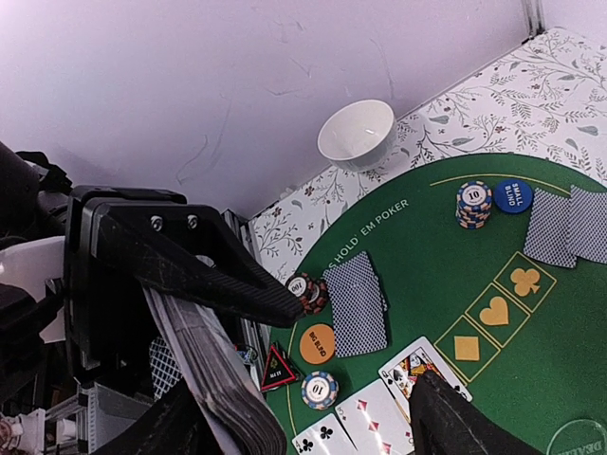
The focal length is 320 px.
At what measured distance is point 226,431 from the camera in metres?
0.065

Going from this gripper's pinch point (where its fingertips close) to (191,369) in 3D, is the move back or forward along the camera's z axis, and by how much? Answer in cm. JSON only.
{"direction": "back", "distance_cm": 2.5}

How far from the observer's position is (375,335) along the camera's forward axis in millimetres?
327

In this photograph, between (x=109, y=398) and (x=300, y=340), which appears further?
(x=300, y=340)

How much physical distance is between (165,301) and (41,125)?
0.506 meters

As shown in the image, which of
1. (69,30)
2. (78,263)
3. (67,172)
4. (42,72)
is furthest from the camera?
(67,172)

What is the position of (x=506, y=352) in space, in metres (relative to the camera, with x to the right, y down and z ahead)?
(0.190, 0.119, 0.248)

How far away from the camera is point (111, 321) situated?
118 millimetres

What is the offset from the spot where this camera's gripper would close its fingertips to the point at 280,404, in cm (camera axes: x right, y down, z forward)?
(-3.1, 16.0, 25.0)

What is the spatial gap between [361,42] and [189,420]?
0.515 meters

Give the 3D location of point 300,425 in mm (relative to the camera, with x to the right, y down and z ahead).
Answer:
(-6, 223, 315)

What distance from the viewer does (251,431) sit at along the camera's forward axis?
2.65 inches

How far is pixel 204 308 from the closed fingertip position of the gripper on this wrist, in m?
0.042

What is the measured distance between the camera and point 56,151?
41.7 centimetres

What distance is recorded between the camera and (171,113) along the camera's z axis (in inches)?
17.59

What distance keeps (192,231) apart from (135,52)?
0.387 metres

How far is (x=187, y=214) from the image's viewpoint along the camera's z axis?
0.131 m

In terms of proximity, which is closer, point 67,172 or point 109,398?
point 109,398

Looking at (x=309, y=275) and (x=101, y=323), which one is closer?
(x=101, y=323)

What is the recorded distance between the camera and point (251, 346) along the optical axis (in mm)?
408

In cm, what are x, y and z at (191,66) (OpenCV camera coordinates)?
(-16.4, -22.9, 40.7)

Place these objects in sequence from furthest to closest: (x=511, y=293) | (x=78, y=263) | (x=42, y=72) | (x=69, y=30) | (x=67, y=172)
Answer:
(x=67, y=172) → (x=42, y=72) → (x=69, y=30) → (x=511, y=293) → (x=78, y=263)

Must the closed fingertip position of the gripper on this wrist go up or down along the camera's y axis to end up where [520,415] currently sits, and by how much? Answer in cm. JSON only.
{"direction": "down", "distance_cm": 11.7}

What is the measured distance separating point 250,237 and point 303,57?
0.301m

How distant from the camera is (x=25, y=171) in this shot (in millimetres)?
132

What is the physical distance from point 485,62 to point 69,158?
2.547ft

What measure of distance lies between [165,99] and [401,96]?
1.297ft
